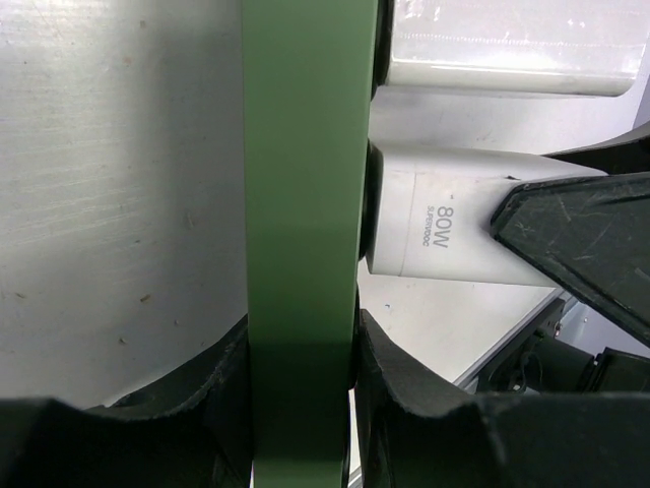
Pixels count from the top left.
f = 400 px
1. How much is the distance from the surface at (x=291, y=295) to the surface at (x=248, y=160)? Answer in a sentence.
The distance separating the surface at (x=291, y=295) and the surface at (x=248, y=160) is roughly 0.035 m.
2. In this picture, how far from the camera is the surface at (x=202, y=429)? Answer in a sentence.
The range from the camera to the surface at (x=202, y=429) is 0.066 m.
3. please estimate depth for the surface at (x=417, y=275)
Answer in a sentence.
The surface at (x=417, y=275) sits 0.106 m from the camera.
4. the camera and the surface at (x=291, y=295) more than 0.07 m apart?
yes
